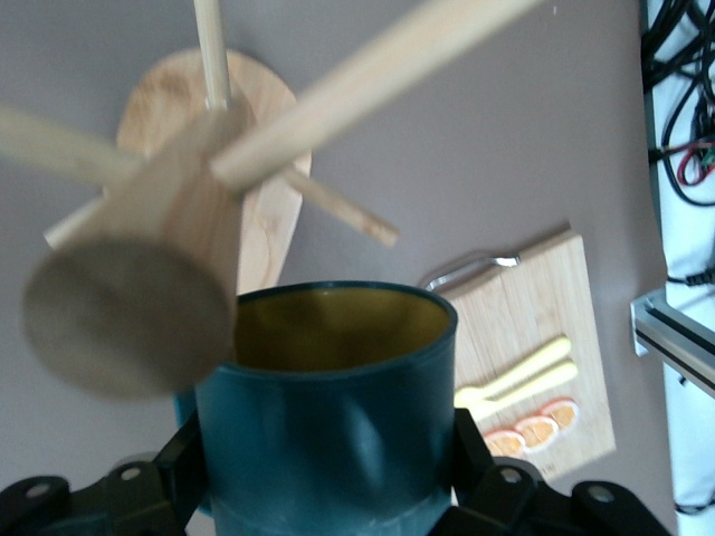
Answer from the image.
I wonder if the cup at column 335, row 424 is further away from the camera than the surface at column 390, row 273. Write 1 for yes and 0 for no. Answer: 0
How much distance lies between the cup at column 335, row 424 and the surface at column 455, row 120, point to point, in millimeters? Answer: approx 302 millimeters
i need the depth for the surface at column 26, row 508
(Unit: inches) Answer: Its depth is about 3.8 inches.
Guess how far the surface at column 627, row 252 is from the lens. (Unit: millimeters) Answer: It's 433 millimeters away.
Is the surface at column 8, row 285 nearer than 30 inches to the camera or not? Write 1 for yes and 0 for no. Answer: 1
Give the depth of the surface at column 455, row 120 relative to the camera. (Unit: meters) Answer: It's about 0.344 meters away.
